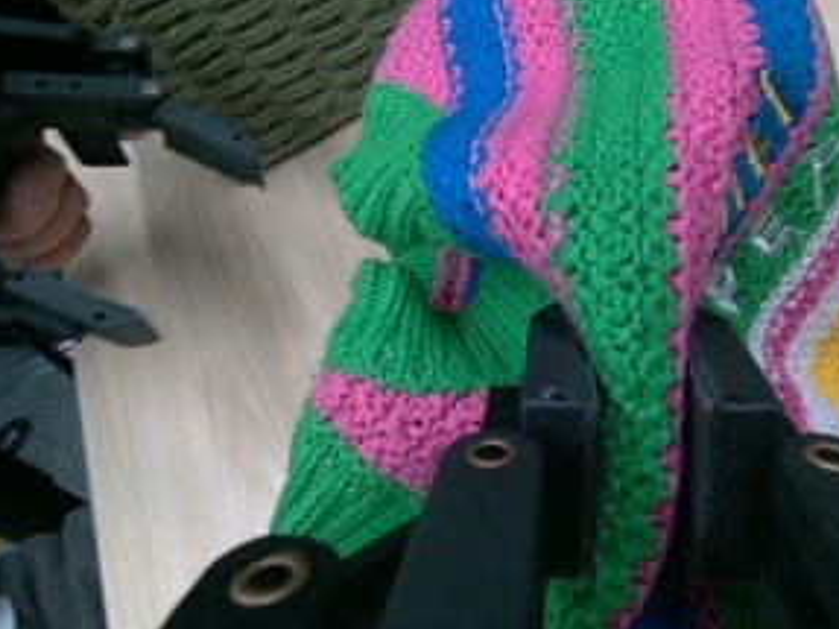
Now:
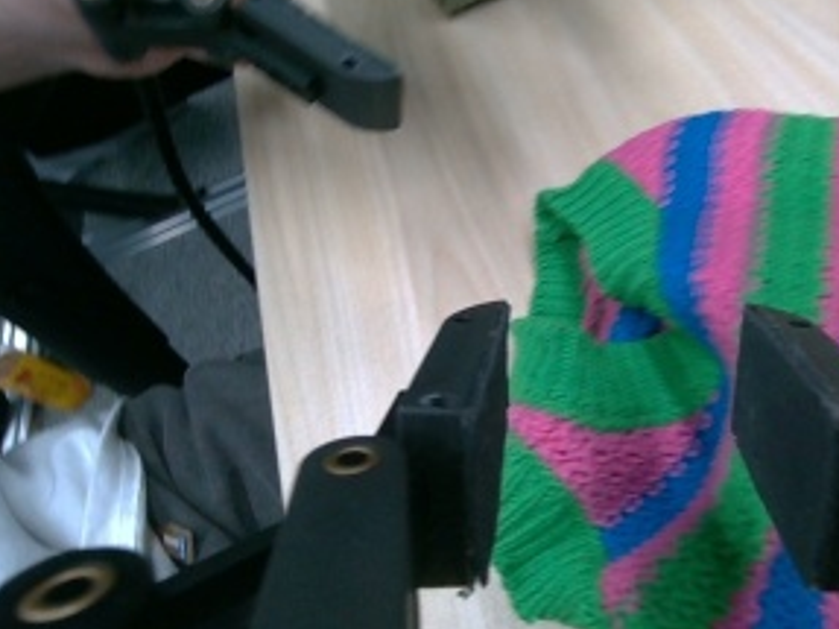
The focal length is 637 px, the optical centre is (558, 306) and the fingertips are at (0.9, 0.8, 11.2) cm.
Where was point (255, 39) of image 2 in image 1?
[23, 308]
